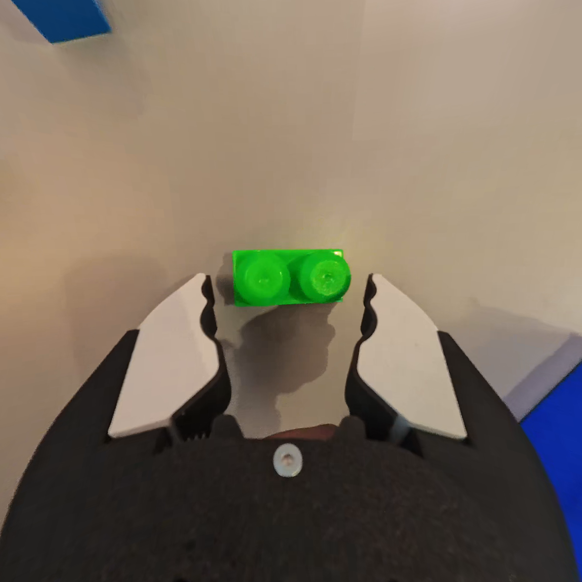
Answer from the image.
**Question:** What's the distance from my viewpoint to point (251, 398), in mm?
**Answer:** 162 millimeters

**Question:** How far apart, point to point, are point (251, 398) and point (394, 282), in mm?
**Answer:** 125 millimeters

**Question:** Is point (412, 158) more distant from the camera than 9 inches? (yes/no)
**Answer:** No

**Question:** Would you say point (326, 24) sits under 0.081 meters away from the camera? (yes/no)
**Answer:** No

